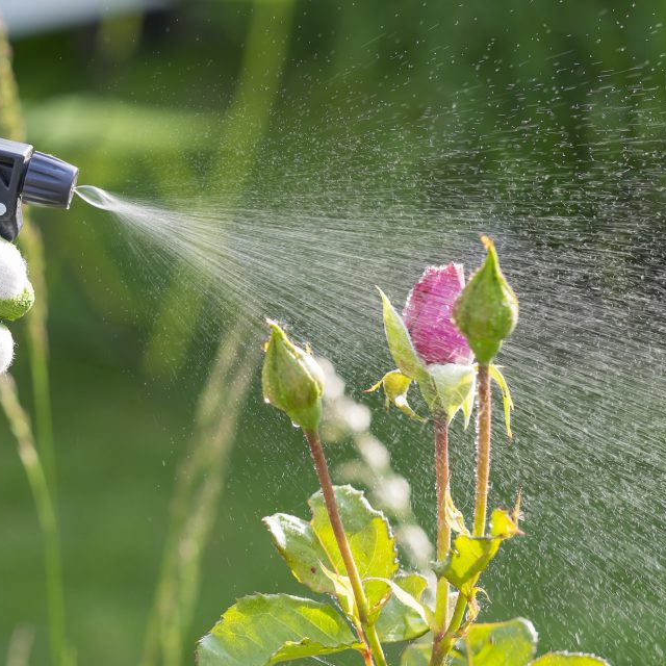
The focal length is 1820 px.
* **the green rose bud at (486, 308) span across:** 1.9 centimeters
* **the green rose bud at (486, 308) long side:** 3.6 centimeters
